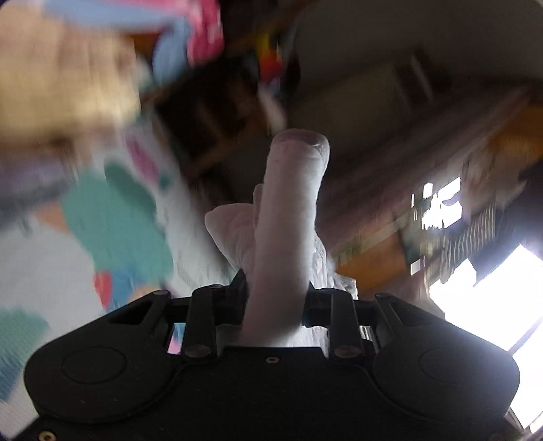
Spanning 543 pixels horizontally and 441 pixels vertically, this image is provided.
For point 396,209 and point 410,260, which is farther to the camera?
point 410,260

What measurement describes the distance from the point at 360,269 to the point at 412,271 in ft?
1.930

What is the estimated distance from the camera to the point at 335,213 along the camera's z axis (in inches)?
41.32

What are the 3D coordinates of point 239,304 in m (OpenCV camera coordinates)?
(-0.014, 0.035, 0.099)

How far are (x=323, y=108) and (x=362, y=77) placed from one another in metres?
0.383

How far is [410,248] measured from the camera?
1.906m

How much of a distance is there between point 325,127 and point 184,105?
856 millimetres

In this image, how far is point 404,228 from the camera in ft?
5.894

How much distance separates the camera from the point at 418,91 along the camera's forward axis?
146.3cm

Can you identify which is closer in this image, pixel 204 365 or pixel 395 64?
pixel 204 365

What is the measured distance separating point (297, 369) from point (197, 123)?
125.2 centimetres

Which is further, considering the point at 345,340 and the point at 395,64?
the point at 395,64

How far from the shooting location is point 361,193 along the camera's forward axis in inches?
41.60

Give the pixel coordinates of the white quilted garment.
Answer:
(288, 216)

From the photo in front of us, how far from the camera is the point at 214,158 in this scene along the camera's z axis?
106.7 cm

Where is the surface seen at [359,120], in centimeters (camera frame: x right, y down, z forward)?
(56.7, -64.7, 148.4)

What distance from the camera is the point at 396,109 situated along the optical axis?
148.2 centimetres

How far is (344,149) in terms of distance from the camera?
59.67 inches
